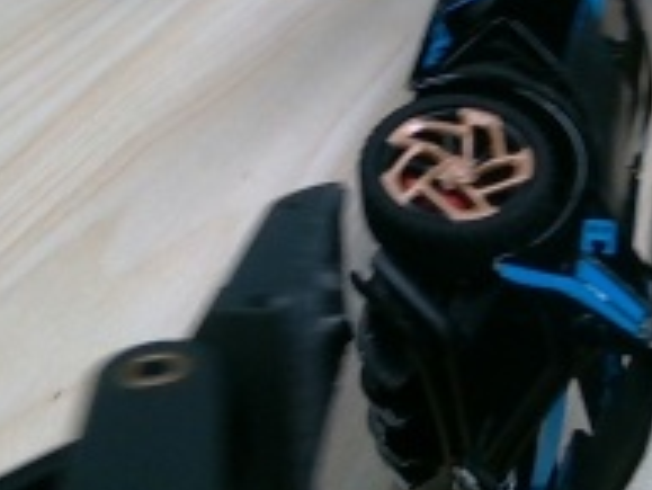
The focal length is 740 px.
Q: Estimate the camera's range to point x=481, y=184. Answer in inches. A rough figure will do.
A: 3 inches
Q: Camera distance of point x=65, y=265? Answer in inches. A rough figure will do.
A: 6 inches
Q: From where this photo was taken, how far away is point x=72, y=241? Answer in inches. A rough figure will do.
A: 6 inches
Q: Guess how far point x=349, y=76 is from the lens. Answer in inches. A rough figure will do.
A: 7 inches
